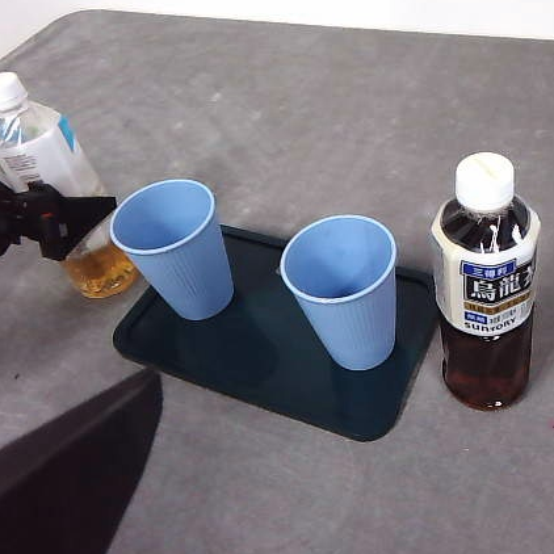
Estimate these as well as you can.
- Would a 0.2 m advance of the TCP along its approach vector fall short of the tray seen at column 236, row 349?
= yep
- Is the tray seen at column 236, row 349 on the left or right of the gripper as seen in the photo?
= left
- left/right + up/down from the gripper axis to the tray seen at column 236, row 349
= 0.108 m to the left; 0.195 m down
